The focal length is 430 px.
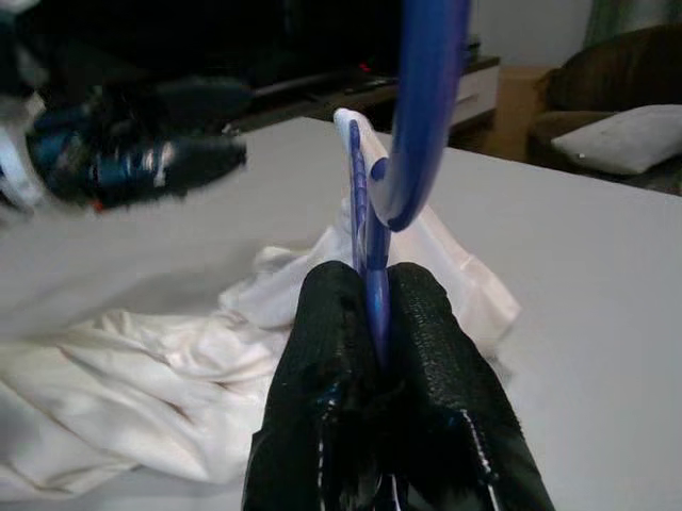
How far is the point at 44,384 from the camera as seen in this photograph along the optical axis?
1.054 feet

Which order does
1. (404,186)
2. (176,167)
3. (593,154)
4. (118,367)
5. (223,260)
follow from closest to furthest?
(404,186)
(176,167)
(118,367)
(223,260)
(593,154)

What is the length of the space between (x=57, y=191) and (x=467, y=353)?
0.813 feet

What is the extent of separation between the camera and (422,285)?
7.9cm

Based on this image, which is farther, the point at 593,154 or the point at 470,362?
the point at 593,154

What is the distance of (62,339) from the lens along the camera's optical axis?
367mm

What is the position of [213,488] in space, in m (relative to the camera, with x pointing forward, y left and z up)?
(0.250, 0.074, -0.136)

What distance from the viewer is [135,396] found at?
307 mm

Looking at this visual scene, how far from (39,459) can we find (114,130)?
20.9cm

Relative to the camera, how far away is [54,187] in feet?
0.765

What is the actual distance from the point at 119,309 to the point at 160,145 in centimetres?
23.0

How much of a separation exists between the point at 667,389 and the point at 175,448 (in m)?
0.314

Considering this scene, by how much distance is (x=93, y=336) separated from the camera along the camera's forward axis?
365mm

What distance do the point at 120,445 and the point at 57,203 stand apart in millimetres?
155

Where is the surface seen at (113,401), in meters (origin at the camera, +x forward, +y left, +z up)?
(0.302, 0.160, -0.104)

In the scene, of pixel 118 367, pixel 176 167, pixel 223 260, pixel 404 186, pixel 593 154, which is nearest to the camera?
pixel 404 186

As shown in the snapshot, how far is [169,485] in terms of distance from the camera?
0.833 feet

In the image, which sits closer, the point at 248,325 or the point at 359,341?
the point at 359,341

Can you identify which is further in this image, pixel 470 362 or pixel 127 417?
pixel 127 417

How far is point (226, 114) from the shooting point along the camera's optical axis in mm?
276

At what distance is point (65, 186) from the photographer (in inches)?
9.18

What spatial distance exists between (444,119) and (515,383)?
0.270 metres

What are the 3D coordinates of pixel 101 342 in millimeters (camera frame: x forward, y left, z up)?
(358, 199, -74)
